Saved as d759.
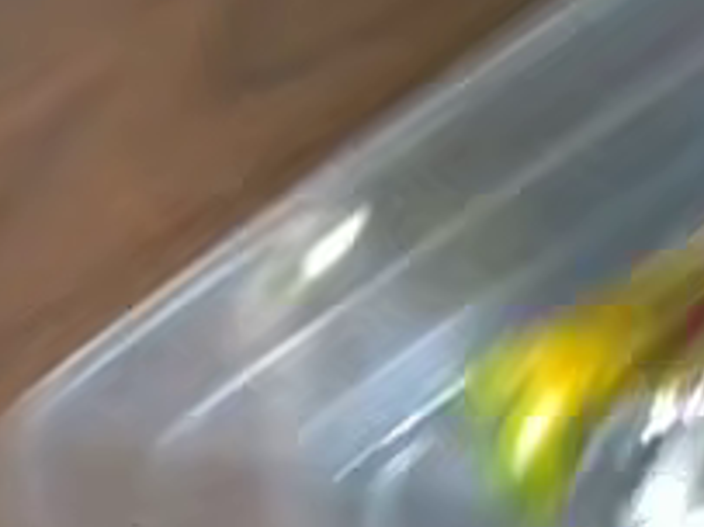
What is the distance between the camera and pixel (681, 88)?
approx. 0.214 m
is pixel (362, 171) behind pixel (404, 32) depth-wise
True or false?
false
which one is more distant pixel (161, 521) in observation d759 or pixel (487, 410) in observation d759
pixel (161, 521) in observation d759
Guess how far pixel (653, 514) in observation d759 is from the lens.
approx. 0.230 m
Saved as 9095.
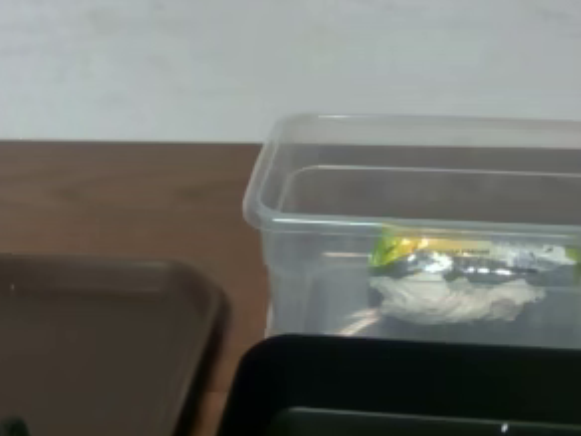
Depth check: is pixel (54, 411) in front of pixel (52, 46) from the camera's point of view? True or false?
true
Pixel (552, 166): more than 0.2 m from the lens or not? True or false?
true
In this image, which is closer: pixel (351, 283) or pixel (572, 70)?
pixel (351, 283)
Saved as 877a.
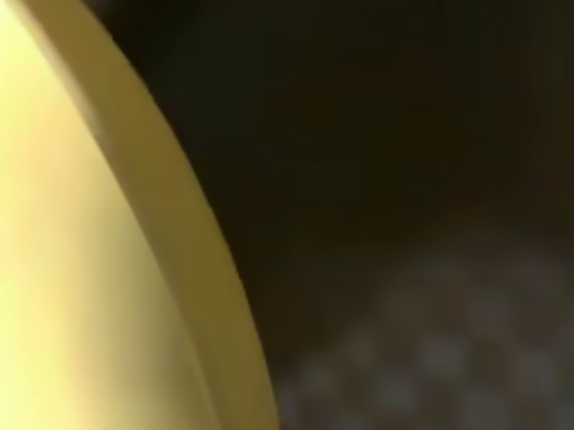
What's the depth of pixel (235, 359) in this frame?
approx. 0.082 m
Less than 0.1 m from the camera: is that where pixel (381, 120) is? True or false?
false
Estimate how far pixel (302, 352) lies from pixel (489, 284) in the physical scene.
approx. 0.061 m
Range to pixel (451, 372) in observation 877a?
approx. 0.194 m
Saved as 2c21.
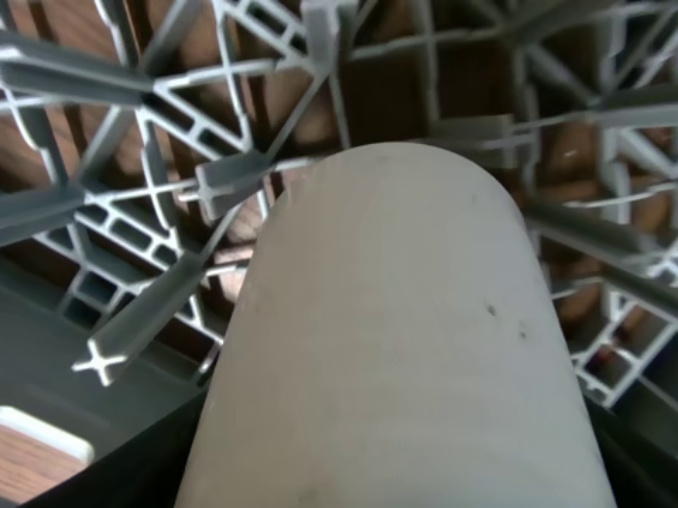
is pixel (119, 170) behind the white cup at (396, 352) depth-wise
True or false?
true
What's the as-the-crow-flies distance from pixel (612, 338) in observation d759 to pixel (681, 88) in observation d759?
approx. 0.056 m
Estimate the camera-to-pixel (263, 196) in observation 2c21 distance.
approx. 0.196 m
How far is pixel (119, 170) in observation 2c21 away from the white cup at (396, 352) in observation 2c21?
approx. 0.168 m
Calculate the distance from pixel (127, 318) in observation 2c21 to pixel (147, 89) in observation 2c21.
approx. 0.089 m
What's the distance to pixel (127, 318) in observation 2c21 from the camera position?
approx. 0.141 m
